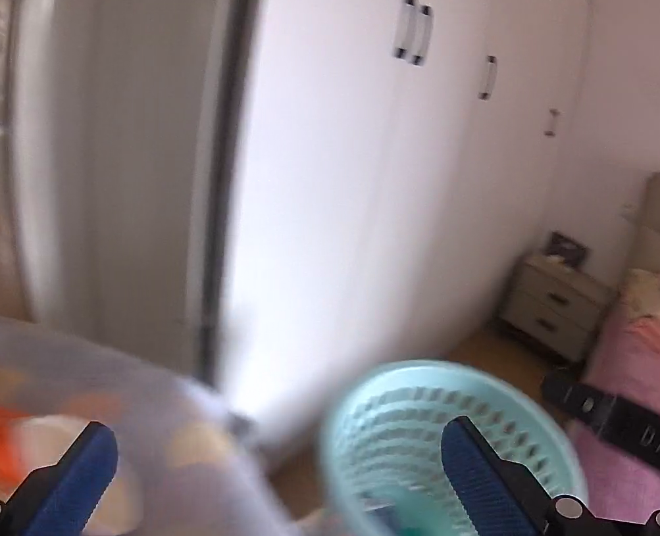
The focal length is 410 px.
Q1. How much more remote from the camera is the surface at (447,323) than the surface at (185,152)? A rough figure will do.
A1. 97 centimeters

Q2. Need depth of the surface at (553,189) from the camera. A rough figure will do.
A2. 196 centimeters

Q3. closer one? the surface at (123,498) / the surface at (433,160)
A3. The surface at (123,498)

Q4. Give the depth of the surface at (58,375) relative to the camera. A rough figure will do.
A4. 26 centimeters

Q5. What is the depth value of the surface at (162,508)? A rough figure will do.
A5. 20 centimeters

Q6. What is the true 3D distance from the surface at (58,375) to the surface at (185,152)? A rough figure will do.
A6. 35 centimeters

